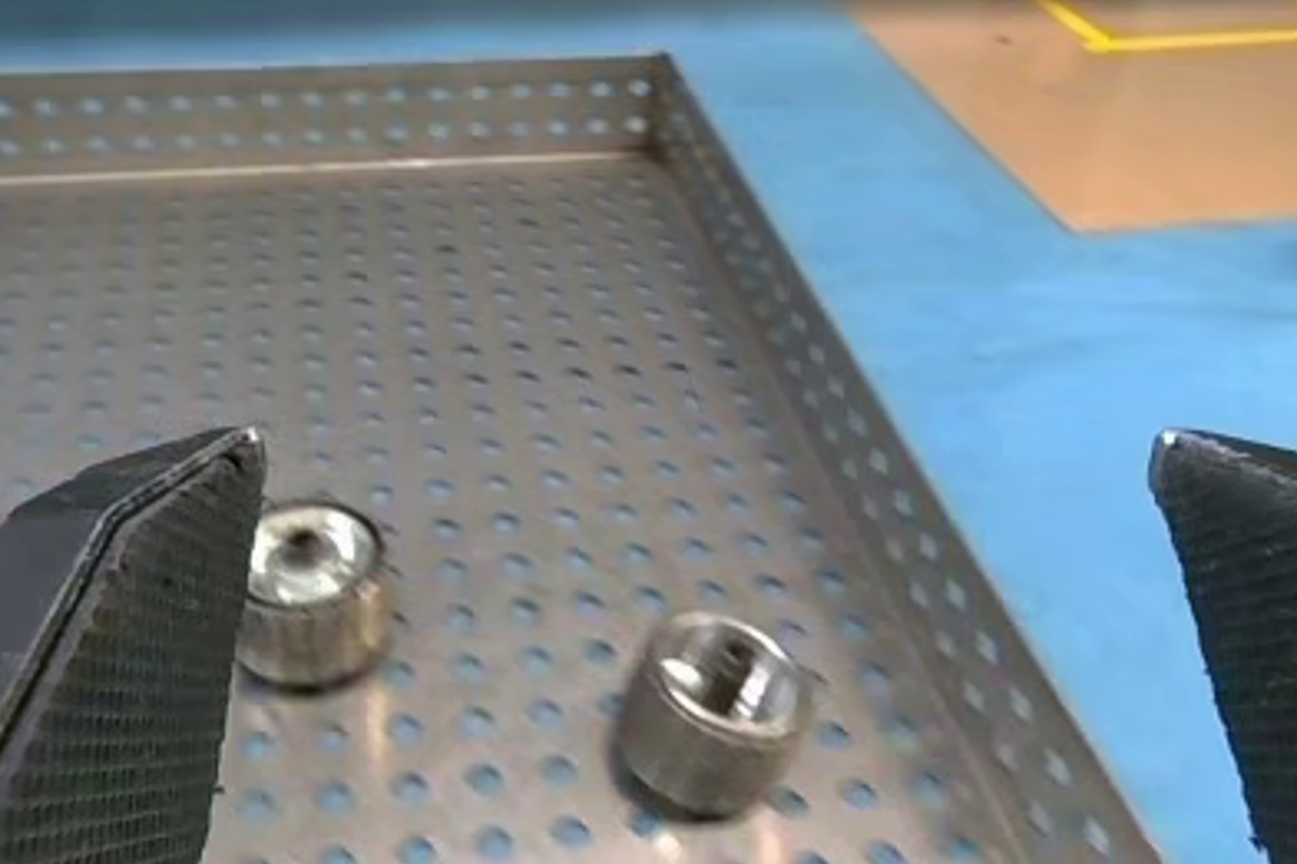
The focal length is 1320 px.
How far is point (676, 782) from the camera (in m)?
0.255
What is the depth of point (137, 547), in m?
0.077
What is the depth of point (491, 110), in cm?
48.8
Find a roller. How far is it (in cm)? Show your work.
Location: (716, 706)
Opposite edges: (665, 808), (755, 627)
Size in the image = √((755 − 665)² + (808 − 627)²) = 202 px
Actual size ≈ 3.9 cm
Depth = focal length × actual size / size in the image = 1320 × 3.9 / 202 = 25.5 cm
